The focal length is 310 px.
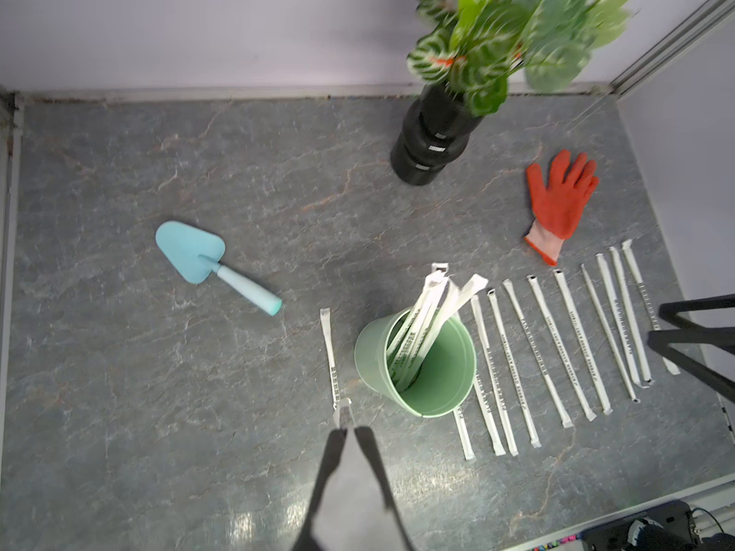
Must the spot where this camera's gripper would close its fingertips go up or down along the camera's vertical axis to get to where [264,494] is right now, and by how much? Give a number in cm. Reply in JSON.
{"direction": "down", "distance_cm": 22.5}

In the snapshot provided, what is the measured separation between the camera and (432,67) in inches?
12.09

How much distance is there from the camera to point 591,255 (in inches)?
24.02

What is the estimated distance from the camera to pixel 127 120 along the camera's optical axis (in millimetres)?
460

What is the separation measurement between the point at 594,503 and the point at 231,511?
1.774ft

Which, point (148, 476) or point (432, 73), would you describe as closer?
point (432, 73)

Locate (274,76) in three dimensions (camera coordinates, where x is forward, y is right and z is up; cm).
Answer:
(51.8, -16.3, 32.1)

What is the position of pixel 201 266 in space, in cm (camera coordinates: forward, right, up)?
(43.7, -24.5, 1.3)

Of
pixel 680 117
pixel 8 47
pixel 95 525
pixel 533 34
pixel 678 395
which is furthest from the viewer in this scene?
pixel 680 117

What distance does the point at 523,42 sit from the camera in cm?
28.8

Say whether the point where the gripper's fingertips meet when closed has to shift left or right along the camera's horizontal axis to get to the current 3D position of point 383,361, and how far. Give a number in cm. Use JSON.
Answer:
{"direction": "right", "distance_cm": 2.3}

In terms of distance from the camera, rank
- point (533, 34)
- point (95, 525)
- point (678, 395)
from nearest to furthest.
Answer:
1. point (533, 34)
2. point (95, 525)
3. point (678, 395)

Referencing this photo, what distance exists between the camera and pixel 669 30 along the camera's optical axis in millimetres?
618

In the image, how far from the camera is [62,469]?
0.36 m

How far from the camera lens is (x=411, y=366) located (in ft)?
1.39

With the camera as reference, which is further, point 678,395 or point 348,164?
point 678,395

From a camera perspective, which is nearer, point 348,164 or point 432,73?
point 432,73

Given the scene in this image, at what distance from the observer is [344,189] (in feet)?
1.71

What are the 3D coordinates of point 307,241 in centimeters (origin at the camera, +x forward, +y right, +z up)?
(48.9, -9.8, 5.2)

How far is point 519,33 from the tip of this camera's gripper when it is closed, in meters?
0.33

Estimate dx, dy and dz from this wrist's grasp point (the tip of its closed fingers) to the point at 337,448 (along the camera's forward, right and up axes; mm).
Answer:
(-10, -1, 5)

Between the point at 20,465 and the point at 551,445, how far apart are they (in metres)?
0.73

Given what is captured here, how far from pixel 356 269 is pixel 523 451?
36.9 cm

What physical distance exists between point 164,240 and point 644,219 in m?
0.87

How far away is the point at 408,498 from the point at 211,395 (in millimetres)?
309

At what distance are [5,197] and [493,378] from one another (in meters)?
0.77

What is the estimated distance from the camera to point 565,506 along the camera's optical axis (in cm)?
50.1
